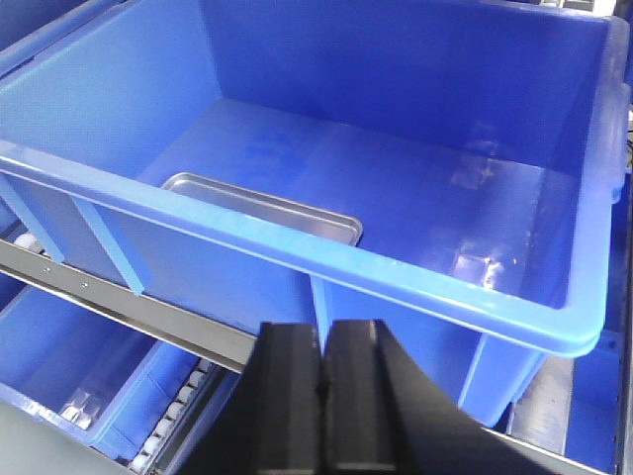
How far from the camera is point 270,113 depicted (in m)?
0.657

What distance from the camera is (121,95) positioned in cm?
52.1

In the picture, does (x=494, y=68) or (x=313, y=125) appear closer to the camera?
(x=494, y=68)

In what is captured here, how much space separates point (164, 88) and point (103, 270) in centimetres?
23.5

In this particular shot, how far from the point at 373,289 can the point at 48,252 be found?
0.359 meters

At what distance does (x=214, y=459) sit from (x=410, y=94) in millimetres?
533

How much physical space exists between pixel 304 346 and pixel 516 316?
6.33 inches

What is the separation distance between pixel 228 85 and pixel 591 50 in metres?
0.425

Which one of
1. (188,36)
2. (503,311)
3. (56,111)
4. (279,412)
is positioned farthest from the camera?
(188,36)

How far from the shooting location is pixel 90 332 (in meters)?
1.003

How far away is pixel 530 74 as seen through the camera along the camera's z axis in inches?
19.00

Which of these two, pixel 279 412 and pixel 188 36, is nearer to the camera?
pixel 279 412

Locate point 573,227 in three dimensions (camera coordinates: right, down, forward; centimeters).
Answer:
(14.0, 0.4, 26.8)

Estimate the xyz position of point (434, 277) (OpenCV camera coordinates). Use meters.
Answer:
(0.060, 0.029, 0.246)

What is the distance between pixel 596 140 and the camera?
32.6 centimetres

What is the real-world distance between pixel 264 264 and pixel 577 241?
17.6cm

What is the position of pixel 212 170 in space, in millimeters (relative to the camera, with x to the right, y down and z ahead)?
(-122, -58, 574)

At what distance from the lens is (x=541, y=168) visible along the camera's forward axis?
0.542m

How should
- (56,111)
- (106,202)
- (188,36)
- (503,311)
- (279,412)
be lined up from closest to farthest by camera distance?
(279,412) → (503,311) → (106,202) → (56,111) → (188,36)

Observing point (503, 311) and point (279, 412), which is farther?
point (503, 311)

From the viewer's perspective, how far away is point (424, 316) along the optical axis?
0.277 m

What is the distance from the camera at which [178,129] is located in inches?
24.29

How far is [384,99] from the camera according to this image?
0.575 meters
